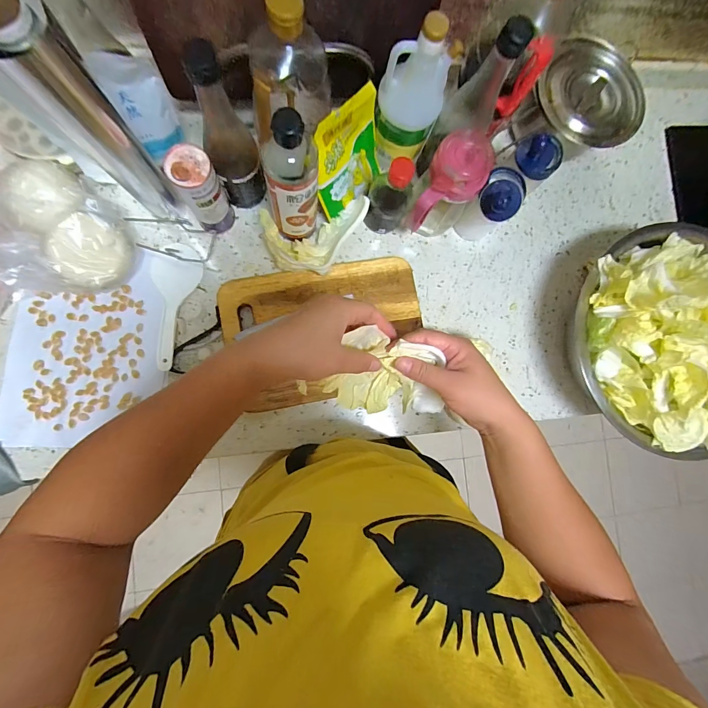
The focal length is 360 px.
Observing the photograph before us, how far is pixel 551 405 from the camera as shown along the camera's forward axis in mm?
602

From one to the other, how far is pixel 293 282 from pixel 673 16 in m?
0.720

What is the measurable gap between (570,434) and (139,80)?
1.617m

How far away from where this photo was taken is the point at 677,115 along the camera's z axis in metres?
0.689

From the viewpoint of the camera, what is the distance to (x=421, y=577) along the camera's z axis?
216 millimetres

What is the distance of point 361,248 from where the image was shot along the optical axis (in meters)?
0.583

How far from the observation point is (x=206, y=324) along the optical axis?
53.9 cm

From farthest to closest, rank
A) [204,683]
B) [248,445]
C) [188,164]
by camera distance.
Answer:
[248,445]
[188,164]
[204,683]

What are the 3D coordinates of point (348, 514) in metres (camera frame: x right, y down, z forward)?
(-0.004, 0.118, 0.262)

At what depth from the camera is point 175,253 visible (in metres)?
0.530

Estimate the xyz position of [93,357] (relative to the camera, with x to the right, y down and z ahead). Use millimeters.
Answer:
(-378, 5, 520)

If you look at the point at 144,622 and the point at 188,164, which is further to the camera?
the point at 188,164

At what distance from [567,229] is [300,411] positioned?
0.560 meters

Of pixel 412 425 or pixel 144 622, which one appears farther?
pixel 412 425

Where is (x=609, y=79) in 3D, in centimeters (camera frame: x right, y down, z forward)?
(39.0, -42.0, 54.6)

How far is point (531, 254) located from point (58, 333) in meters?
0.753

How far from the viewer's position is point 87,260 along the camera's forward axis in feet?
1.527

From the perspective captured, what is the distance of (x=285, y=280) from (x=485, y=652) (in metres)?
0.478

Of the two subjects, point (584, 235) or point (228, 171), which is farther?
point (584, 235)

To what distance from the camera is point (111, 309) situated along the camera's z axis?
52.4 centimetres

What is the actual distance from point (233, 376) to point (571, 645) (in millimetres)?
258

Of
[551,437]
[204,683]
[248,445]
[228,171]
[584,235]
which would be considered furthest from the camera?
[551,437]

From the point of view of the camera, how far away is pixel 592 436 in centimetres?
138.3
